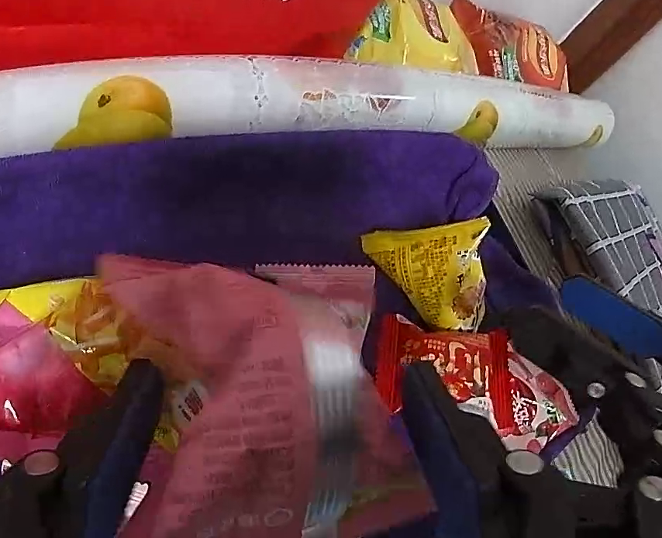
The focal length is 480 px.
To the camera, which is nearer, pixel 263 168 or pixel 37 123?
pixel 37 123

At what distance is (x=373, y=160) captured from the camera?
268mm

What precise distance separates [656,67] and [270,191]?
604 millimetres

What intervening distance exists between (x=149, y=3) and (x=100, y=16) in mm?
25

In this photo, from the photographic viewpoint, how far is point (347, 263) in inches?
9.98

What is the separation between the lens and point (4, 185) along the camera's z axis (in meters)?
0.15

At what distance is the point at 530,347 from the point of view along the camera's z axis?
0.503ft

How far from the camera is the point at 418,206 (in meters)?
0.29

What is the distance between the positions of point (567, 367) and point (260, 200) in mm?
162

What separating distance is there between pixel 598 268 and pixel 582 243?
0.03m

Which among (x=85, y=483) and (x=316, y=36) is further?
(x=316, y=36)

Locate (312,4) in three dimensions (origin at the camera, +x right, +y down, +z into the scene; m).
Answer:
(-0.007, -0.142, 0.230)

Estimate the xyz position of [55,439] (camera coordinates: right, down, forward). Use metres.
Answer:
(-0.072, 0.047, 0.107)

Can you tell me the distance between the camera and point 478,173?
29.4 centimetres

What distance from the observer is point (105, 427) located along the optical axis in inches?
3.29

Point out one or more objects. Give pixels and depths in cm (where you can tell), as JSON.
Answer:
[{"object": "purple towel", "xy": [167, 205], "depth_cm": 20.6}, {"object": "bright pink packet", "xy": [4, 384], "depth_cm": 10.1}, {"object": "dusty-pink packet", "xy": [260, 407]}]

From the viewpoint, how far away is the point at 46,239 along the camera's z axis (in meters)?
0.17

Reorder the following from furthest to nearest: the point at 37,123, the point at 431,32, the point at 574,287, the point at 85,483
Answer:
the point at 431,32 → the point at 574,287 → the point at 37,123 → the point at 85,483
